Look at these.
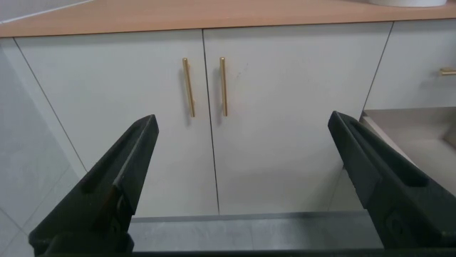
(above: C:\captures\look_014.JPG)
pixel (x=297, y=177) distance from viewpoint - 75 cm
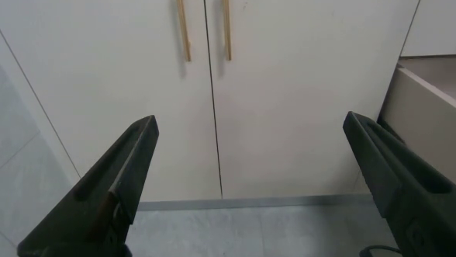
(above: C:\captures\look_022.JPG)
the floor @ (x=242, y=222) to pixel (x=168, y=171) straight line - 31 cm
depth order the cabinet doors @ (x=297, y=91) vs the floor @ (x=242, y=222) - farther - The floor
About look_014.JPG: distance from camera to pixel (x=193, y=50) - 50 cm
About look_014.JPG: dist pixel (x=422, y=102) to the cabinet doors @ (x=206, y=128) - 56 cm
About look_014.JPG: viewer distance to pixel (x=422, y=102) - 59 cm
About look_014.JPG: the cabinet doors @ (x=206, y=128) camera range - 63 cm
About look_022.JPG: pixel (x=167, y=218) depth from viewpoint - 86 cm
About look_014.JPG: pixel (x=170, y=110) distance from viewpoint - 60 cm
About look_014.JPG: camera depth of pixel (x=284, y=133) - 64 cm
